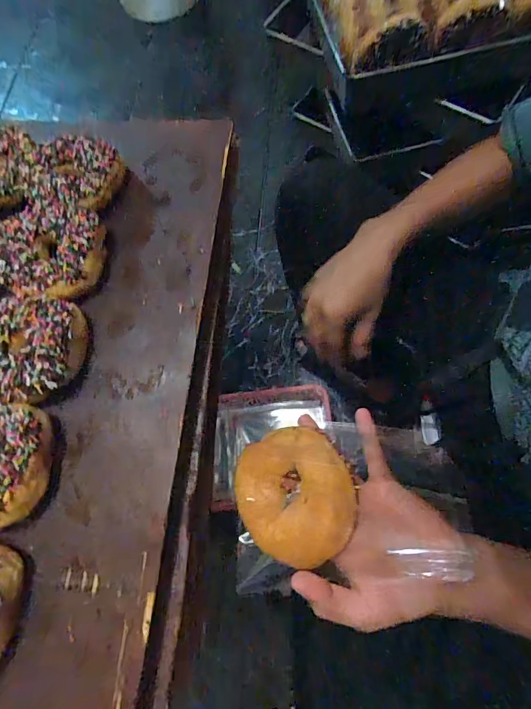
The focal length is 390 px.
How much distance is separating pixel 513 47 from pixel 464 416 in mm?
474

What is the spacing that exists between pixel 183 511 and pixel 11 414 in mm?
158

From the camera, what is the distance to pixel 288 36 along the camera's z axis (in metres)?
0.568

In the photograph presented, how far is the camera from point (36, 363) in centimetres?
33.2

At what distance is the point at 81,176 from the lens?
0.389 m

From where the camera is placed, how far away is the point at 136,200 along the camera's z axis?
0.401 metres

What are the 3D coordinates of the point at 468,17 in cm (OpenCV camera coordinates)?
(24.0, -39.6, 41.5)

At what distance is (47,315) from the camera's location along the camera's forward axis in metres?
0.341

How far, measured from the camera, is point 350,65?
461 mm

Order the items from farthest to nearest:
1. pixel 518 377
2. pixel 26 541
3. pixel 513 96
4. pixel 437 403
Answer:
pixel 513 96
pixel 437 403
pixel 518 377
pixel 26 541

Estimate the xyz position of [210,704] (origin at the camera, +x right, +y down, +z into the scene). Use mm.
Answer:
(-42, 276, 325)

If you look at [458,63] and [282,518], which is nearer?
[282,518]

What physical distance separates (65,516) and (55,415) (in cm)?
8.3

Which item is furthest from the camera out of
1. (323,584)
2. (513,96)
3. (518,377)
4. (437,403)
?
(513,96)

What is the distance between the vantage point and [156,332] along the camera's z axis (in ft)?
1.228

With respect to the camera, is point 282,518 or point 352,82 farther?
point 352,82

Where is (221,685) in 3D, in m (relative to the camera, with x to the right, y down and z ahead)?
(-0.034, 0.270, 0.334)

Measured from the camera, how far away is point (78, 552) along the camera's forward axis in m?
0.327

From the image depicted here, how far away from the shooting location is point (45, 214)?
0.380m

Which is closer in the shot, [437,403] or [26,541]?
[26,541]

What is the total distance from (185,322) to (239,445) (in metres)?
0.416

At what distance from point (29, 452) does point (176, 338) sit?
143 millimetres
